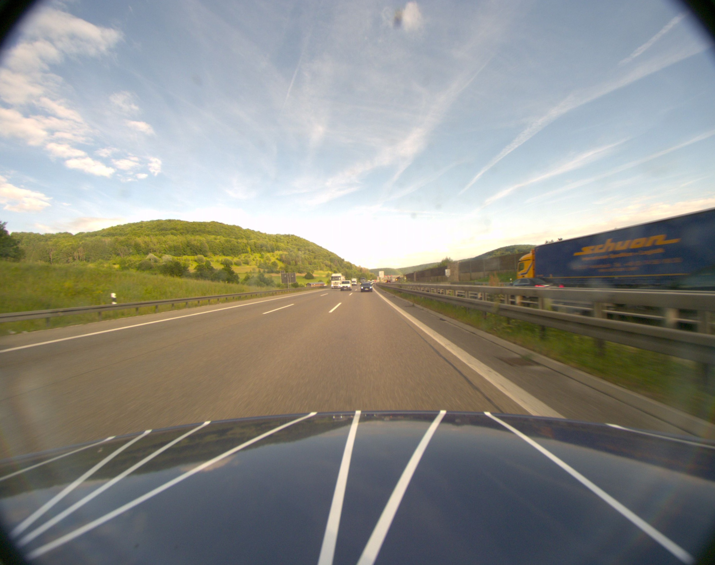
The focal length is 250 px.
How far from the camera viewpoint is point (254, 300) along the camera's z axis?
25.3 metres

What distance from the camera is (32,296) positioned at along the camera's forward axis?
13559mm

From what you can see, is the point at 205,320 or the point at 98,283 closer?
the point at 205,320

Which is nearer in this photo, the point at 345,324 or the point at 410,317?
the point at 345,324

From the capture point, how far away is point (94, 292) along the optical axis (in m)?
16.6

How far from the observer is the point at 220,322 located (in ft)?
36.5

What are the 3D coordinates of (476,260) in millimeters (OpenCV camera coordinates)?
(27264, -5765, 58161)

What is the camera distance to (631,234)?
13.6 m

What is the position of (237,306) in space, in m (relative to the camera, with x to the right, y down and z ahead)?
(-9.06, 1.61, 18.77)

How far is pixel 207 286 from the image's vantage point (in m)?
26.9

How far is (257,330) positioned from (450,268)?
66.8 metres

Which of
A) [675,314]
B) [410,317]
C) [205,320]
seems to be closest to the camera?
[675,314]

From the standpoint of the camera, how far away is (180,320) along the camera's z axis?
40.3ft

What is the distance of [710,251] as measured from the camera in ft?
34.4

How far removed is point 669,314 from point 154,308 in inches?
916

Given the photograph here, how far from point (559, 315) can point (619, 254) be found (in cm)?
1326

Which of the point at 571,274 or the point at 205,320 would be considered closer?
the point at 205,320

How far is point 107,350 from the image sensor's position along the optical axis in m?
6.71

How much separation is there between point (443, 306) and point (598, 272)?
1141 centimetres

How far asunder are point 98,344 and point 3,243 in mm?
51189

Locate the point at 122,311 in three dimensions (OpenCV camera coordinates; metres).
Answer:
(-13.10, 1.46, 13.89)

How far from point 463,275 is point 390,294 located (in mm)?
41935

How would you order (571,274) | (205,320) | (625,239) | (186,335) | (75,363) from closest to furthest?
(75,363) < (186,335) < (205,320) < (625,239) < (571,274)
